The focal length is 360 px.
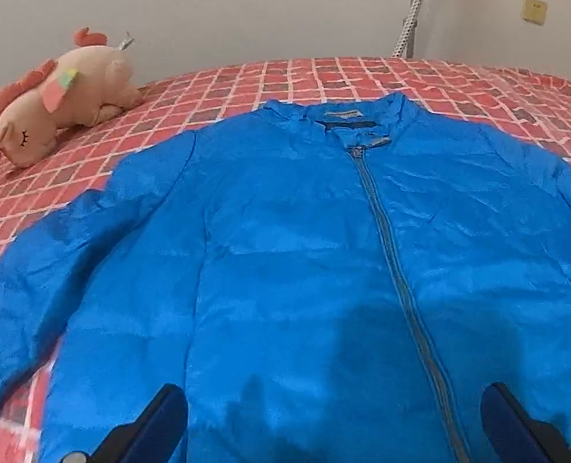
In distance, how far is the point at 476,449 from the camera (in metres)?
0.118

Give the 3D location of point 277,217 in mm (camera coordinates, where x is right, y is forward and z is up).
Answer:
(-6, 266, 10)

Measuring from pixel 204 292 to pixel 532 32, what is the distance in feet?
4.286

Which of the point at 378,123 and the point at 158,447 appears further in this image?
the point at 378,123

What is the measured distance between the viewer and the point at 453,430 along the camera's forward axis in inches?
5.01

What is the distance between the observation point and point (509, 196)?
27.0 centimetres

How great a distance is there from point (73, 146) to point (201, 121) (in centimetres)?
23.1

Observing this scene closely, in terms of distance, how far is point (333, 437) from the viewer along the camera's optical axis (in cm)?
13.5

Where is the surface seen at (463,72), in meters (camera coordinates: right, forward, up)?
(0.341, 0.606, 0.339)

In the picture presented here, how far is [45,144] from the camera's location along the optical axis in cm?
48.8

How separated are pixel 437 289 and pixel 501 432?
125 millimetres

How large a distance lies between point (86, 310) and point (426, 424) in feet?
0.713

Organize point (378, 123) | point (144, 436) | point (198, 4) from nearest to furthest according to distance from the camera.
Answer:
point (144, 436), point (378, 123), point (198, 4)

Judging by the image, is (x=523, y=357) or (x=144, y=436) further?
(x=523, y=357)

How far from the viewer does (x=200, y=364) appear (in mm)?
176

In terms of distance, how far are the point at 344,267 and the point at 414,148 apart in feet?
0.613

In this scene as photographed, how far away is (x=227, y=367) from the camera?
17.1 centimetres

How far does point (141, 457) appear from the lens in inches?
2.81

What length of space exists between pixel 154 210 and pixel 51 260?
9.5cm

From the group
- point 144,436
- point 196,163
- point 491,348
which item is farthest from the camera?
point 196,163

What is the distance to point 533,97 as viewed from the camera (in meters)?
0.519

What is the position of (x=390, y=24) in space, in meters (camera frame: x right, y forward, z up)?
(0.289, 0.928, 0.652)

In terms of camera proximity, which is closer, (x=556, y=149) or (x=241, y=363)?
(x=241, y=363)
